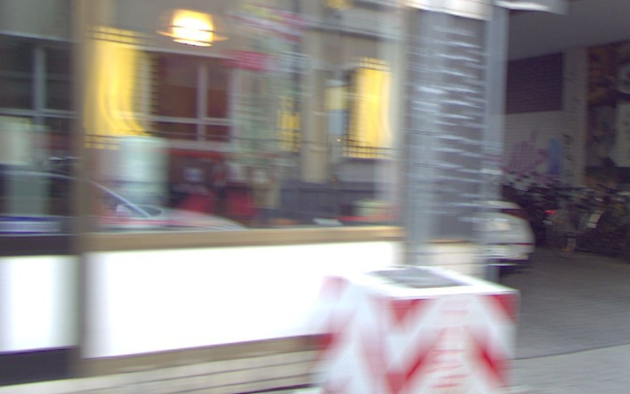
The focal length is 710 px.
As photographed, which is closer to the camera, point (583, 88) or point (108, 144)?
point (108, 144)

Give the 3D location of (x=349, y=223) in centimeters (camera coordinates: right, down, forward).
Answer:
(23, 17, 481)

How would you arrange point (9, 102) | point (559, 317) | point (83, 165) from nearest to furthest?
point (83, 165) → point (9, 102) → point (559, 317)

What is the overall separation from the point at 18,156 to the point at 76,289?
77cm

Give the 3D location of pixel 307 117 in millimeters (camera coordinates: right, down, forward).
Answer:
(-67, -773, 7202)

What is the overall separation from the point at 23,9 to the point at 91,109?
57.6 inches

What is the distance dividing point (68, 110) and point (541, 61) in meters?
13.2

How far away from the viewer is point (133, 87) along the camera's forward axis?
451cm

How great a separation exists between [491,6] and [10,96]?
3354 millimetres

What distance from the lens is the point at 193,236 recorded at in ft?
14.0

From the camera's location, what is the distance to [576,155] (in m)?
14.8

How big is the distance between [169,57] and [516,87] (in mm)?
10186

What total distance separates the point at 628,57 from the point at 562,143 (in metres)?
2.15

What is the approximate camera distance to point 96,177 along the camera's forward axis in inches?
164

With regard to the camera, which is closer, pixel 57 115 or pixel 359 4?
pixel 57 115

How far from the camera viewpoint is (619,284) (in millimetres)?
8430

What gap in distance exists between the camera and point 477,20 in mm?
5019

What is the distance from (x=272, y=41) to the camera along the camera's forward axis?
451 centimetres

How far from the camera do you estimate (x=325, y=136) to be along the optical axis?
729cm

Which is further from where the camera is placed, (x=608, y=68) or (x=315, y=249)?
(x=608, y=68)

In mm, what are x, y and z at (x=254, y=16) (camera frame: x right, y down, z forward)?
(-375, -1086, 4502)

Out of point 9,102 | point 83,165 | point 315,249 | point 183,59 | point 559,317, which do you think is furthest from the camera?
point 183,59

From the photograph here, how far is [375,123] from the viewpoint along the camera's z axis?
5299 mm
